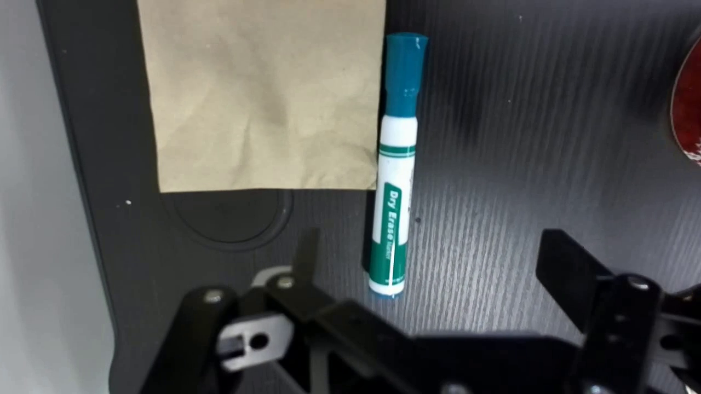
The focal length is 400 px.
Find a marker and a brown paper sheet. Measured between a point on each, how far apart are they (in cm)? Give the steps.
Marker: at (395, 164), depth: about 18.9 cm
Brown paper sheet: at (268, 99), depth: about 19.3 cm
Offset in the image plane: about 6.8 cm
Depth offset = 19.3 - 18.9 = 0.4 cm
Total distance = sqrt(offset in the image plane^2 + depth offset^2) = sqrt(6.8^2 + 0.4^2) = 6.8 cm
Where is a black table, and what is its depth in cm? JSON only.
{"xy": [493, 208], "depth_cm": 22.0}
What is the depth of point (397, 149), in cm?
18.6
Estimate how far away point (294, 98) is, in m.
0.19
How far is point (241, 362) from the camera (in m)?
0.11
